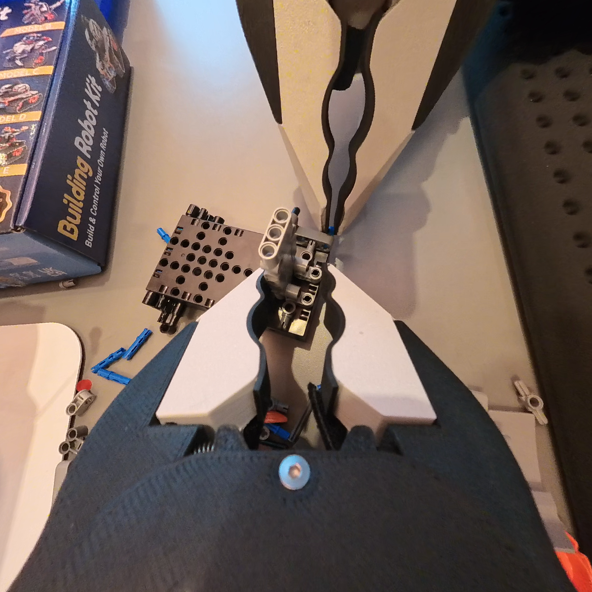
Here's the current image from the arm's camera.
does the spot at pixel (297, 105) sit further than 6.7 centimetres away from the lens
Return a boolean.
True
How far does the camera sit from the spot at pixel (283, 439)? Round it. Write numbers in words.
Fifteen centimetres
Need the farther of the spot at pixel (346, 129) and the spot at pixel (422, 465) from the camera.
The spot at pixel (346, 129)
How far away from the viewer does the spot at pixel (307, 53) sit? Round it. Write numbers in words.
Ten centimetres
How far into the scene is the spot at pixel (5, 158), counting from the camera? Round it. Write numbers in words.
Fifteen centimetres
